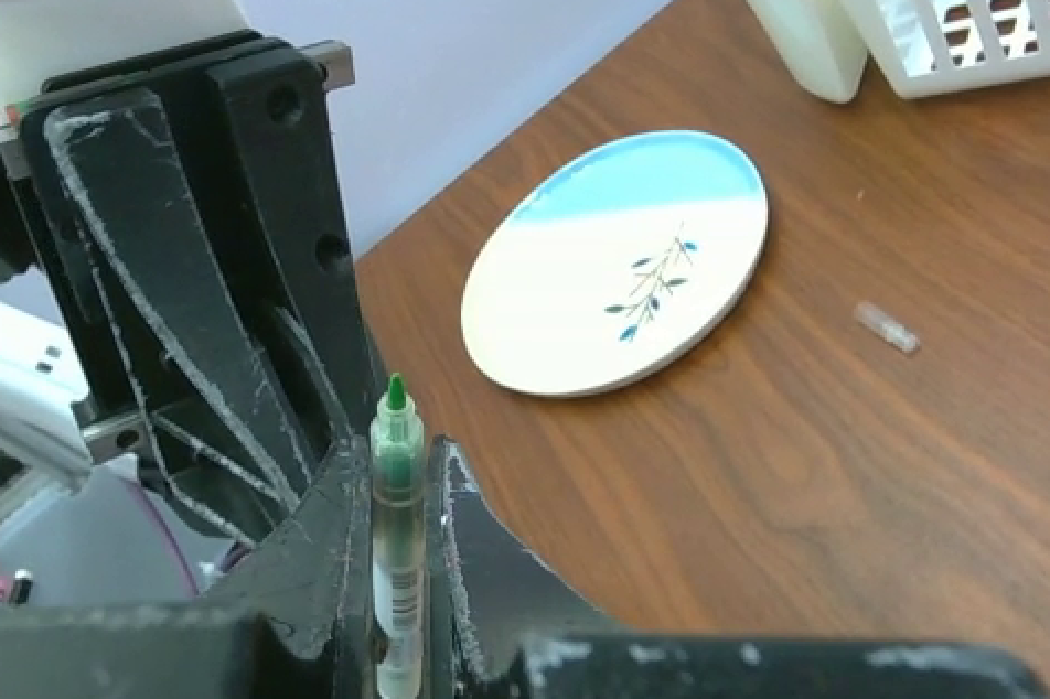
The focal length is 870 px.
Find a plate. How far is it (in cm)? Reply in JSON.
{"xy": [634, 248], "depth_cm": 54.2}
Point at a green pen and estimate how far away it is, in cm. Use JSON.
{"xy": [398, 431], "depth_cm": 12.3}
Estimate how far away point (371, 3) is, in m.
0.660
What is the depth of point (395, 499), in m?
0.123
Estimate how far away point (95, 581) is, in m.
0.711
